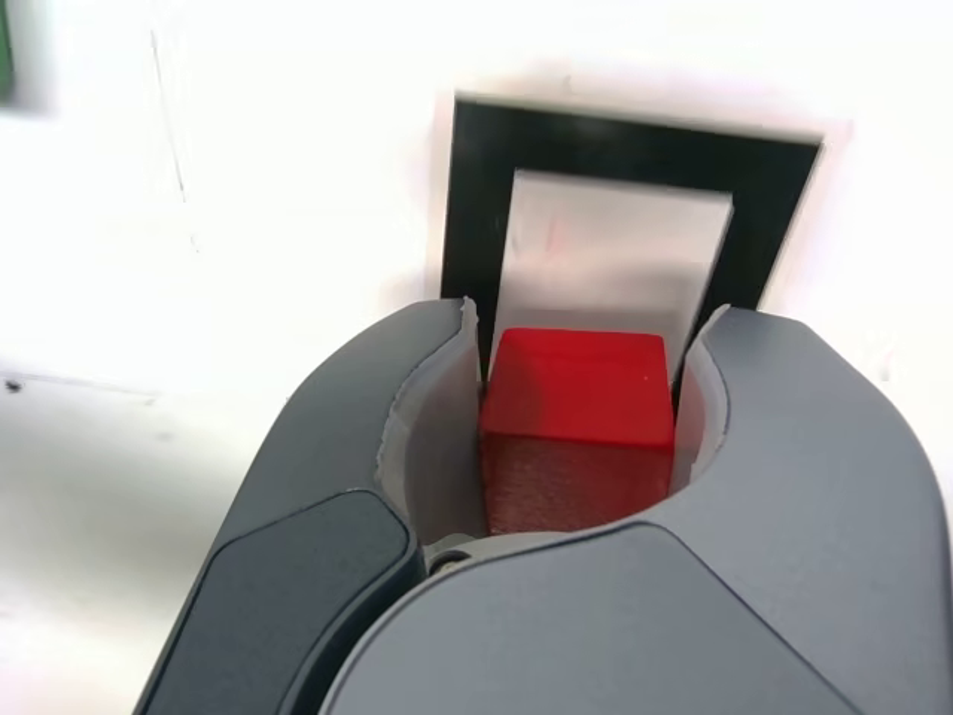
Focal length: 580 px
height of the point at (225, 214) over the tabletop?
0mm
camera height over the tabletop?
165mm
